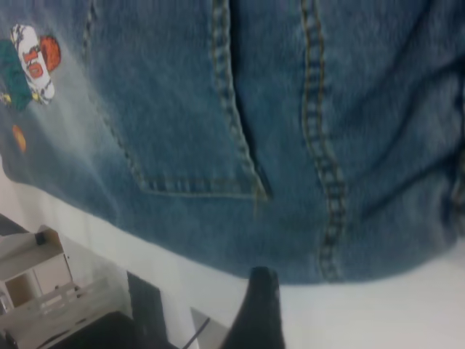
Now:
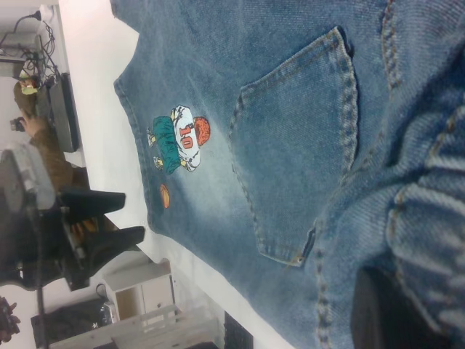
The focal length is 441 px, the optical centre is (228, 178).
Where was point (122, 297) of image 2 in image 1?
[13, 285]
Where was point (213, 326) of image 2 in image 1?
[118, 295]
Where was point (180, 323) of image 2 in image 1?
[81, 299]
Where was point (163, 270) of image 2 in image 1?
[55, 250]
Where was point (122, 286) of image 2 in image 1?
[11, 275]
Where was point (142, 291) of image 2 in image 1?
[35, 275]
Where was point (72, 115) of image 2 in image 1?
out of view
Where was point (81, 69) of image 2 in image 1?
out of view
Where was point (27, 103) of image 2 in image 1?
out of view
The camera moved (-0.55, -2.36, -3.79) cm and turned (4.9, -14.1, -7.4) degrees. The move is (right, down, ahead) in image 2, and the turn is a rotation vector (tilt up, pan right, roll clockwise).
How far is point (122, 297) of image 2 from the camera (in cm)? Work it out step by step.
In image 1: (13, 285)
Lens distortion: small
Without the rotation = (13, 285) rotated by (-4.9, 14.1, 7.4) degrees = (119, 295)
Disparity in x = 119 - 122 = -3 px, too small to triangulate
Estimated depth: about 338.8 cm
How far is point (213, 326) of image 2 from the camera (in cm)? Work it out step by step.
In image 1: (118, 295)
Lens distortion: small
Without the rotation = (118, 295) rotated by (-4.9, 14.1, 7.4) degrees = (211, 323)
Disparity in y = 323 - 326 = -3 px, too small to triangulate
Estimated depth: about 157.4 cm
